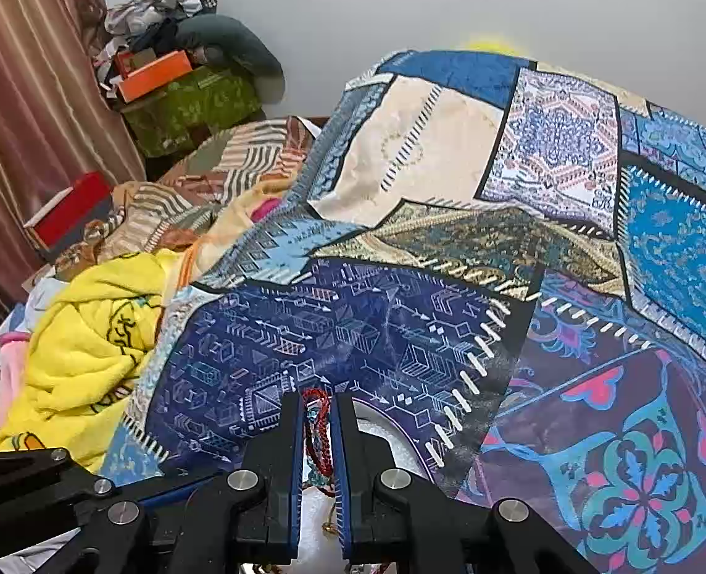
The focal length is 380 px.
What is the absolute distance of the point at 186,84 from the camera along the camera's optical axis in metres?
1.203

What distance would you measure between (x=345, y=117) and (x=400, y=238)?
25.6 cm

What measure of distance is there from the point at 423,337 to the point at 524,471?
0.290ft

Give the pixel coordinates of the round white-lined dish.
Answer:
(384, 429)

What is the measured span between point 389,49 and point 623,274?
1267 millimetres

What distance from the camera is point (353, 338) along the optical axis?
0.676 feet

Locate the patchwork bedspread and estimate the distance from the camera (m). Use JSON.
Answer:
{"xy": [629, 304], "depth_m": 0.216}

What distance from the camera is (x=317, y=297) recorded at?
23.3 centimetres

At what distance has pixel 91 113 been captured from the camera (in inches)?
50.10

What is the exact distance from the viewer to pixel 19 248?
1.147 meters

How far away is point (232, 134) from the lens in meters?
0.971

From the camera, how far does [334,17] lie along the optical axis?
1170 millimetres

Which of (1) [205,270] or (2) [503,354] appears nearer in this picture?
(2) [503,354]

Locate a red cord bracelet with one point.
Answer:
(316, 434)

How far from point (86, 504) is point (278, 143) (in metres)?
0.902

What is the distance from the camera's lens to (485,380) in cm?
18.2

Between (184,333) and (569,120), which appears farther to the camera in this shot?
(569,120)

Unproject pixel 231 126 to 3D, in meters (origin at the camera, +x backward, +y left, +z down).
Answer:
(-1.440, 0.491, -0.680)

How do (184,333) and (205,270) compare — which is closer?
(184,333)

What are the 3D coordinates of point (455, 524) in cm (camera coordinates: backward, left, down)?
(-6.2, -2.1, 4.5)
